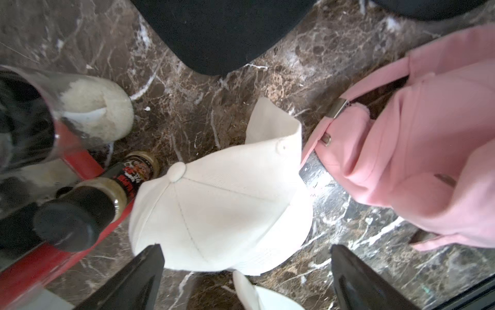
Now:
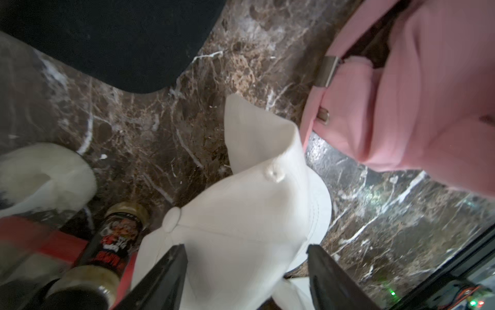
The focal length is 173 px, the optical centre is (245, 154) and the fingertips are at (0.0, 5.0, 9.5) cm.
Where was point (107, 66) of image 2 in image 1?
[185, 45]
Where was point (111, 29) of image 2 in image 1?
[202, 23]
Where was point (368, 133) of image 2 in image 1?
[354, 158]
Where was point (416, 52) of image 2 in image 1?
[399, 114]
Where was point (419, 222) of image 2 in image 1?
[383, 271]
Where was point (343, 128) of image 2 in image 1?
[338, 149]
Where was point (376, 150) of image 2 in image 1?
[358, 170]
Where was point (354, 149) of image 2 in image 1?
[342, 167]
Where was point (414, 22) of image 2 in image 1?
[400, 94]
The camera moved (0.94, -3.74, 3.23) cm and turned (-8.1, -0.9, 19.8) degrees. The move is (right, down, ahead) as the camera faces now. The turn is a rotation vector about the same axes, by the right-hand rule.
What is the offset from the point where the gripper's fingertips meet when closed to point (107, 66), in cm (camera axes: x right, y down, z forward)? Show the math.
Match in image 1: (185, 45)
Lens distortion: small, but non-square pixels can throw off triangulation
Estimated depth ≈ 12.3 cm
Right of the camera ≈ -9.9 cm
Down from the camera ≈ -5.9 cm
Offset = (right, down, depth) - fingertips = (-9.9, -5.9, 12.3) - (0.0, 5.0, 9.5) = (-9.9, -10.9, 2.8) cm
Would closing now pinch that exact spot? no
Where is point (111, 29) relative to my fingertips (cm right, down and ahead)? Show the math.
Match in image 1: (202, 23)
Lens distortion: small, but non-square pixels can throw off triangulation
Estimated depth ≈ 10.6 cm
Right of the camera ≈ -8.2 cm
Down from the camera ≈ -7.2 cm
Offset = (right, down, depth) - fingertips = (-8.2, -7.2, 10.6) - (0.0, 5.0, 9.5) = (-8.2, -12.2, 1.1) cm
Would closing now pinch that exact spot? no
